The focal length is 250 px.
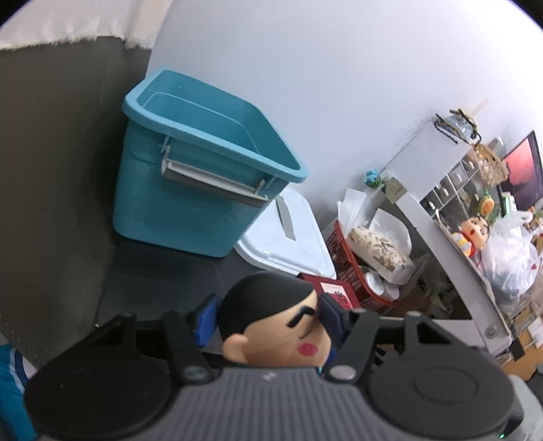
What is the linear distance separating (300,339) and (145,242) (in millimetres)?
223

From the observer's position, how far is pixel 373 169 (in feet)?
1.805

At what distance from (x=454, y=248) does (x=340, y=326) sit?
37.2 cm

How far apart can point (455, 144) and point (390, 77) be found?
203 millimetres

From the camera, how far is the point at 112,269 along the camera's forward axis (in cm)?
21.6

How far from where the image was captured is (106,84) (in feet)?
0.612

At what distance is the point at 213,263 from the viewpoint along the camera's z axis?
30.7 cm

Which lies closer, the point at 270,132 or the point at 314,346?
the point at 314,346

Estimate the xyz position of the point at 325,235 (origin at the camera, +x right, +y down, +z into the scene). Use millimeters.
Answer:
(145, -10, 637)

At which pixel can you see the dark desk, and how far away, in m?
(163,271), 0.254 m

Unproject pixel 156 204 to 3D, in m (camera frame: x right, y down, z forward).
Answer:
(-0.110, -0.035, 0.226)

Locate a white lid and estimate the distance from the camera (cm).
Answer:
(285, 244), 39.9 cm

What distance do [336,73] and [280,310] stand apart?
0.497m

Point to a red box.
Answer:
(334, 293)

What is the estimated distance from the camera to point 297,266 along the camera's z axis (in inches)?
15.11

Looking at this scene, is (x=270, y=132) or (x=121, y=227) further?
(x=270, y=132)

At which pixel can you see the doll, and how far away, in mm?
[272, 322], 110 mm

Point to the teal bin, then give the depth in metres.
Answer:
(204, 176), 0.180 metres

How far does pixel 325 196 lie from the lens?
24.30 inches

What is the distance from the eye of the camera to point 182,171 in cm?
16.9

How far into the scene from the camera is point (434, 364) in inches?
2.17

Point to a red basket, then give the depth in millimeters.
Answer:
[353, 271], 450 millimeters
